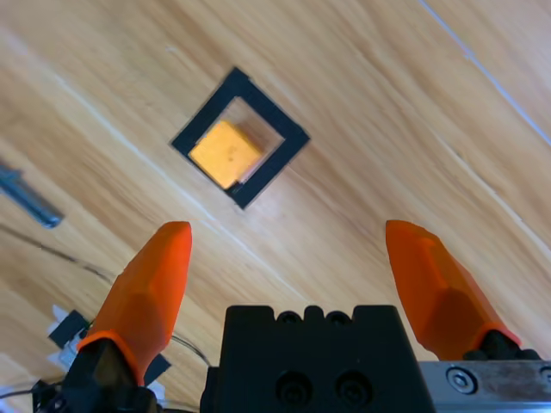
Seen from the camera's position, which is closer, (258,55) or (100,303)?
(258,55)

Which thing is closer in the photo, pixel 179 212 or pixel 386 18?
pixel 386 18

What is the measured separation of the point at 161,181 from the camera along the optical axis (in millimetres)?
354

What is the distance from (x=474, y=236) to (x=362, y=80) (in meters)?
0.198

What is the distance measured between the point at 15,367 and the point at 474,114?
23.65 inches

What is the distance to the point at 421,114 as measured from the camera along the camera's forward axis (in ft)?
1.065

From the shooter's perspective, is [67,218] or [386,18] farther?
[67,218]

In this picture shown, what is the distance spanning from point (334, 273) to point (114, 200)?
0.251m

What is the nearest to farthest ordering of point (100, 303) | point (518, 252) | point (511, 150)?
point (511, 150) < point (518, 252) < point (100, 303)

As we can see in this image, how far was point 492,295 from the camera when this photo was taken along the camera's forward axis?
1.194 feet

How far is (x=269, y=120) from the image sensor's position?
1.096 ft

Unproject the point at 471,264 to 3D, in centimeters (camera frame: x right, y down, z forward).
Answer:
(20.9, 5.4, 35.7)

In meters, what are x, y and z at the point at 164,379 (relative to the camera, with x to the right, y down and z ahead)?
(-0.136, 0.203, 0.411)

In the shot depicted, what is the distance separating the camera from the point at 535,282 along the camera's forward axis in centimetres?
35.8

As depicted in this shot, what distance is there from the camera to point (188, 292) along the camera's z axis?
382mm

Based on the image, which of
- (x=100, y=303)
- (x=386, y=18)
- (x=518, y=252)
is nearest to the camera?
(x=386, y=18)

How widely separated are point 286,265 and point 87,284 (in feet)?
0.758

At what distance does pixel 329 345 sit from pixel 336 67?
0.302 meters

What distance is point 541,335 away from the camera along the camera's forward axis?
372 millimetres

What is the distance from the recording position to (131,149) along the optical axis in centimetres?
34.8

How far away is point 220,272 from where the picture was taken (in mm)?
374

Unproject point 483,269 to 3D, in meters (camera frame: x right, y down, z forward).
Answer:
(0.222, 0.060, 0.357)

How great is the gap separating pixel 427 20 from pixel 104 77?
1.027 feet
